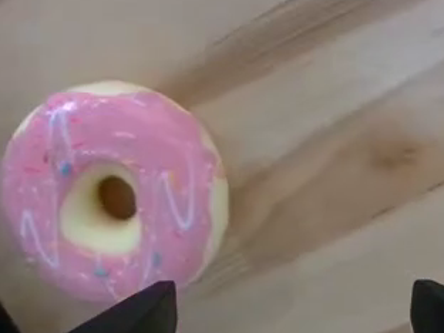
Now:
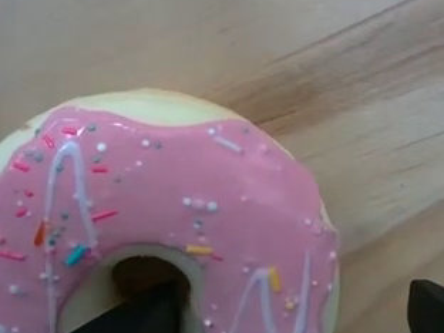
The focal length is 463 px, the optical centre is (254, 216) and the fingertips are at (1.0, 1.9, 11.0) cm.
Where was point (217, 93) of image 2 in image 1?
[161, 78]
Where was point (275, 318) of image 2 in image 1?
[177, 205]
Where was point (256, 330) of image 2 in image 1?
[168, 213]
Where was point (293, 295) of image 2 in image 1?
[185, 190]
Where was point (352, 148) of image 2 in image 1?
[244, 109]
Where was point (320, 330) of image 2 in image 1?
[207, 214]
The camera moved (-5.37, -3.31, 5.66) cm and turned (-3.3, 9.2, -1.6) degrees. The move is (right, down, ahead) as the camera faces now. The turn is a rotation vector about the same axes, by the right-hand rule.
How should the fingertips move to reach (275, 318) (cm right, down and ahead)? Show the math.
Match in image 1: (177, 205)
Lens distortion: small
Corrected for the turn = (177, 205) rotated by (3.3, -9.2, 1.6) degrees = (98, 174)
Shift in x = 98 − 275 = -177 px
Pixels from centre = 98 − 254 = -156 px
Depth = (focal length × move right − pixels from centre × move ahead) ÷ shift = (463 × (-5.37) − (-156) × 5.66) ÷ (-177) = (-2486.31 − (-882.96)) ÷ (-177) = -1603.35 ÷ (-177) = 9.1 cm
Right of the camera = (x − centre x) × depth ÷ focal length = (275 − 254) × 9.1 ÷ 463 = 0.4 cm
Down from the camera = (y − centre y) × depth ÷ focal length = (318 − 216) × 9.1 ÷ 463 = 2.0 cm
From the fingertips = (right, down, depth) − fingertips = (0.4, 2.0, 9.1) − (1.0, 1.9, 11.0) = (-0.6, 0.1, -1.9) cm
Is that point where the fingertips would close? yes
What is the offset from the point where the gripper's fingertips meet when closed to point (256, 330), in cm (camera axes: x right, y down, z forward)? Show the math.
Match in image 1: (168, 213)
Lens distortion: small
Corrected for the turn = (168, 213) rotated by (3.3, -9.2, 1.6) degrees = (88, 182)
Shift in x = 88 − 256 = -168 px
Pixels from centre = 88 − 254 = -166 px
Depth = (focal length × move right − pixels from centre × move ahead) ÷ shift = (463 × (-5.37) − (-166) × 5.66) ÷ (-168) = (-2486.31 − (-939.56)) ÷ (-168) = -1546.75 ÷ (-168) = 9.2 cm
Right of the camera = (x − centre x) × depth ÷ focal length = (256 − 254) × 9.2 ÷ 463 = 0.0 cm
Down from the camera = (y − centre y) × depth ÷ focal length = (330 − 216) × 9.2 ÷ 463 = 2.3 cm
From the fingertips = (right, down, depth) − fingertips = (0.0, 2.3, 9.2) − (1.0, 1.9, 11.0) = (-1.0, 0.4, -1.8) cm
Is that point where the fingertips would close? yes
